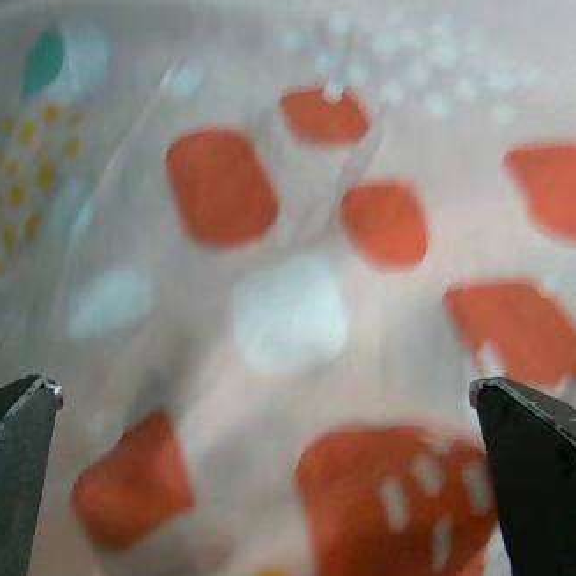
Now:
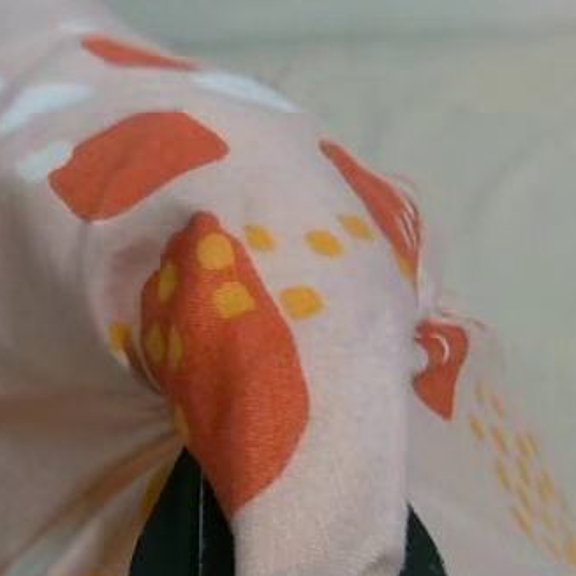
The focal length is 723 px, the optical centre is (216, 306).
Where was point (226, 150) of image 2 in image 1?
moved
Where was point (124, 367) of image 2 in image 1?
moved
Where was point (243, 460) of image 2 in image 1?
moved
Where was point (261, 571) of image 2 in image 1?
moved
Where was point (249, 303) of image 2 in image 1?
moved
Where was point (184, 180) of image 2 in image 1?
moved
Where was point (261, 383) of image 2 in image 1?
moved
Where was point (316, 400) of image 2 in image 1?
moved
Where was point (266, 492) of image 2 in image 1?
moved
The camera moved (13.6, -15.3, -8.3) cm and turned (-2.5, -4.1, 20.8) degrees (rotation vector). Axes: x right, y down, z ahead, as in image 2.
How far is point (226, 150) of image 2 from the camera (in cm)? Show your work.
Same point in image 1: it moved, so can't triangulate
Depth by eye: about 11.5 cm
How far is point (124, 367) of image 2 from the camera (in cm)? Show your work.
Same point in image 1: it moved, so can't triangulate
Depth by eye: about 10.9 cm
